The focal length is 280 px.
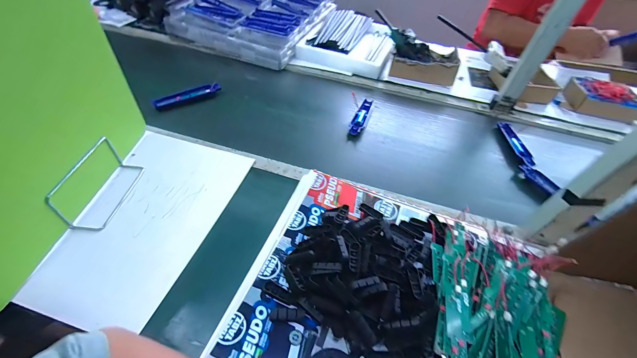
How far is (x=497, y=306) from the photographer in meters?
0.36

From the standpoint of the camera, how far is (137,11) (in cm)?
101.1

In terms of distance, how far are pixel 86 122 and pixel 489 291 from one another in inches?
28.31

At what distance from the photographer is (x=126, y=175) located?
1.739 feet

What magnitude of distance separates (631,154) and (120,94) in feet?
2.65

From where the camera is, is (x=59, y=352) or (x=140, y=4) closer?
(x=59, y=352)

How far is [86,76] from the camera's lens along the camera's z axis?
448mm

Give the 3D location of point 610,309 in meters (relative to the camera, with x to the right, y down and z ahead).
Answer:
(0.496, 0.223, 0.468)

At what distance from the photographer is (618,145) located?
35.9cm

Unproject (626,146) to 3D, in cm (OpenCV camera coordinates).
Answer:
(39.2, -4.1, 35.0)

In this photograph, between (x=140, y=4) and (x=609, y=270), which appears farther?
(x=140, y=4)

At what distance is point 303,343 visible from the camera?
1.182ft

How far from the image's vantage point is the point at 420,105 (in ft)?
2.62

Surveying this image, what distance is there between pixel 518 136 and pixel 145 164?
880 mm

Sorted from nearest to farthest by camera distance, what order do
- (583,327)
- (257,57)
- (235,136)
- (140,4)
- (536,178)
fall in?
1. (583,327)
2. (536,178)
3. (235,136)
4. (257,57)
5. (140,4)

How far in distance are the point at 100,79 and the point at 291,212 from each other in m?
0.40

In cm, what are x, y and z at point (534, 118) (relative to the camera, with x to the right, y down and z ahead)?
(64.3, -18.0, 81.8)

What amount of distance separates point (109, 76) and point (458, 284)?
0.67 m

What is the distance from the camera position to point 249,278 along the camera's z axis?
1.371 feet

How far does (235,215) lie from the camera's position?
0.50 meters

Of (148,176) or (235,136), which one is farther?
(235,136)

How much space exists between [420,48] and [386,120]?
31.3 cm

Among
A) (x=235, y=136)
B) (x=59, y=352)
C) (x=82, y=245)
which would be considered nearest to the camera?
(x=59, y=352)
